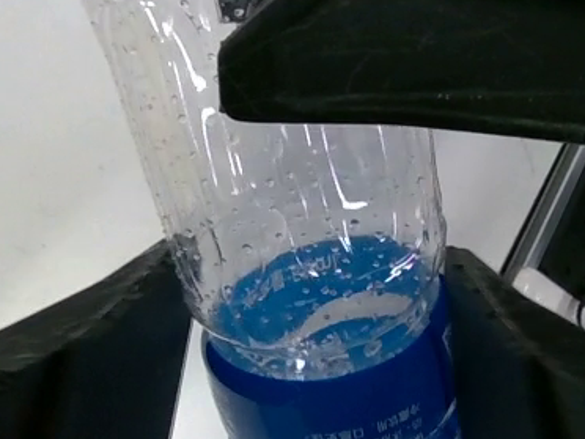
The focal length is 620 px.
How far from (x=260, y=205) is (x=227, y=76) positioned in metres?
0.026

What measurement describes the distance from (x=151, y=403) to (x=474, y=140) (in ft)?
1.132

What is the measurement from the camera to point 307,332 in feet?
0.380

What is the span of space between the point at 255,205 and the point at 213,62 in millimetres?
27

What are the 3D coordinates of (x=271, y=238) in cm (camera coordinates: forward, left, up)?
(11.6, 0.4, -0.3)

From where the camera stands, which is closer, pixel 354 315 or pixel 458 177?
pixel 354 315

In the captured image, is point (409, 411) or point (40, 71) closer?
point (409, 411)

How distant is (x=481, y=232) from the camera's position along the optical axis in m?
0.404

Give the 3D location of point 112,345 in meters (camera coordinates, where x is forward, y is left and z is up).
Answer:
(0.098, 0.027, -0.019)

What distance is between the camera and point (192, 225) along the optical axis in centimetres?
12.2

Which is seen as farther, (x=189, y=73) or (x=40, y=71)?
(x=40, y=71)

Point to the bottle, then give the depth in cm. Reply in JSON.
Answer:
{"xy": [315, 277], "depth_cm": 11.6}

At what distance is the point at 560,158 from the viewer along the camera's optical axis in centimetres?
43.0

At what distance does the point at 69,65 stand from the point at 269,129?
0.287 meters

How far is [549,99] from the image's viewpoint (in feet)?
0.321

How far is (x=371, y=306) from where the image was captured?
11.4 centimetres

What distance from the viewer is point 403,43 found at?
3.70 inches

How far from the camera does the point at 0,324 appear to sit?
329mm
